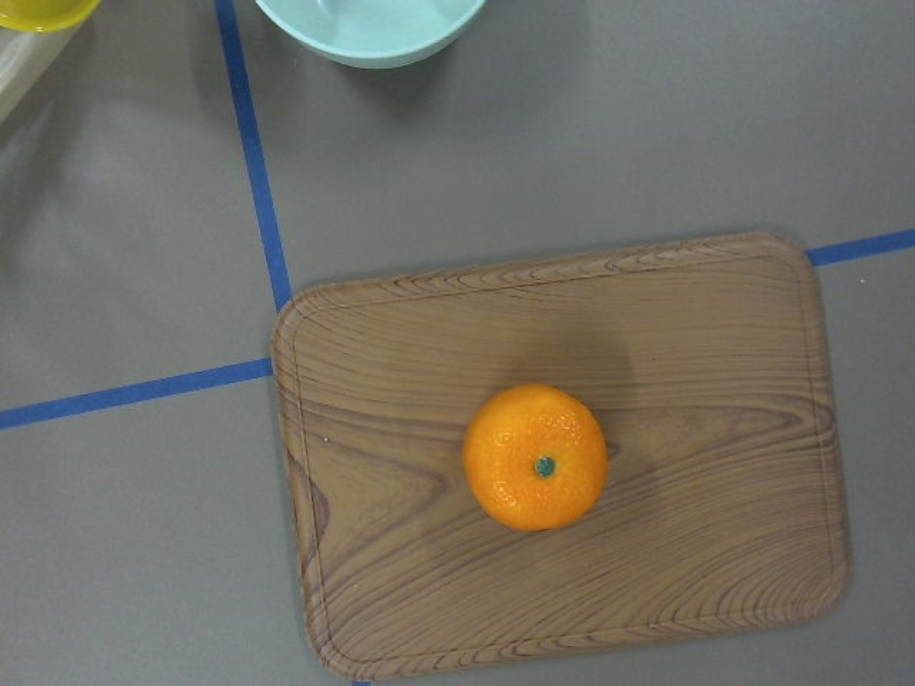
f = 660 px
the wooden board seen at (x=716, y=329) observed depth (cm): 36
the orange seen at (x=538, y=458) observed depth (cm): 31
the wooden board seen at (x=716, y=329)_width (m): 0.21
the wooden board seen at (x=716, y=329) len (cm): 30
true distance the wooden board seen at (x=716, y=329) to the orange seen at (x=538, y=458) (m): 0.13
